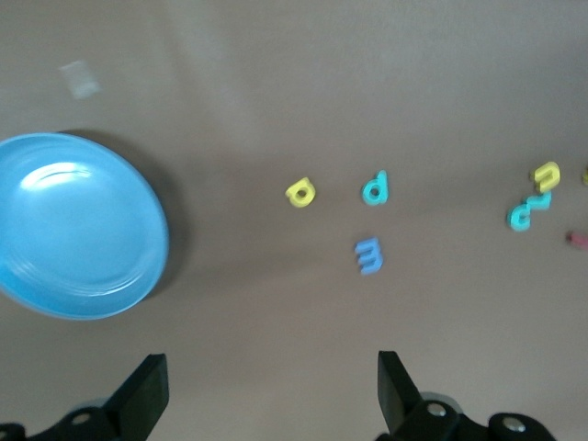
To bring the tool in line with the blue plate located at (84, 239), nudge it left.
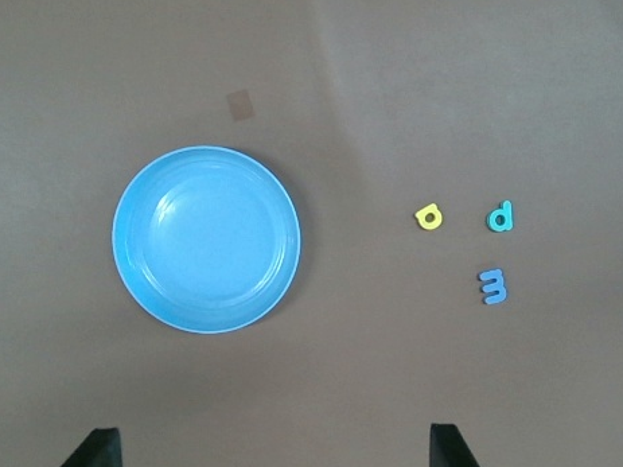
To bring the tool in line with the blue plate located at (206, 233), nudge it left.
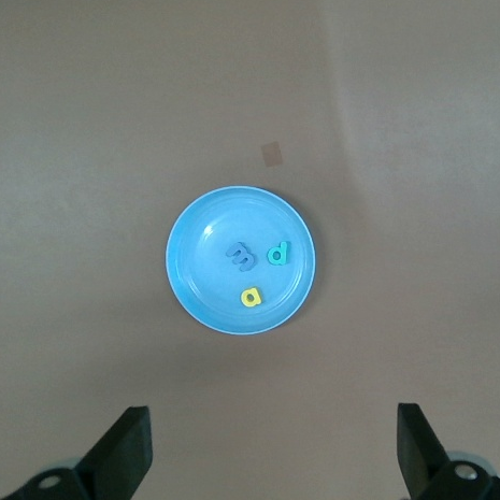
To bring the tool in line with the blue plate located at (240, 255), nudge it left.
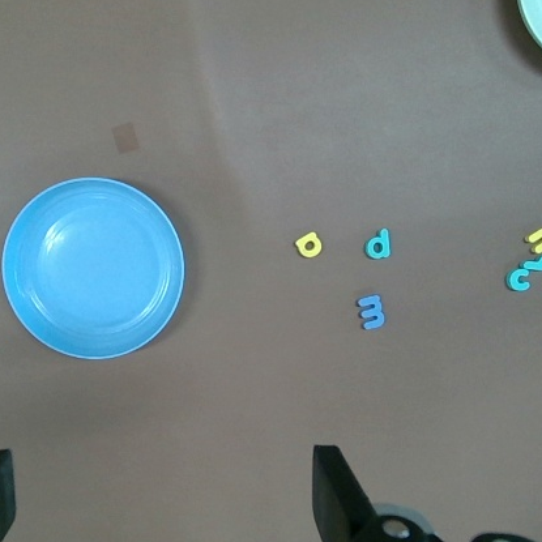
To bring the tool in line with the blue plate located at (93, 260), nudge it left.
